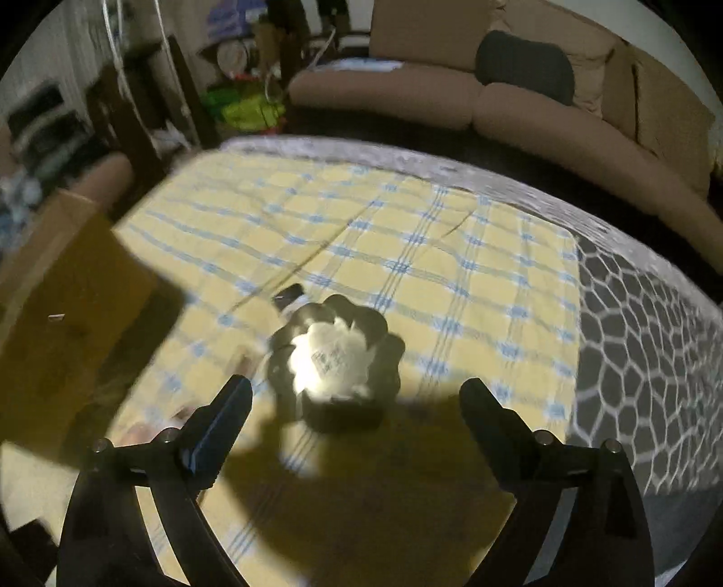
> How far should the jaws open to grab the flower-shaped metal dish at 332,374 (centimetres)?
My estimate is 7.8 centimetres.
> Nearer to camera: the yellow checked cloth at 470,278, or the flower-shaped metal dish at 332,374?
Looks like the flower-shaped metal dish.
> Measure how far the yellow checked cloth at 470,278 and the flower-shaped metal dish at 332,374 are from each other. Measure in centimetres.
It comes to 11.6 centimetres.
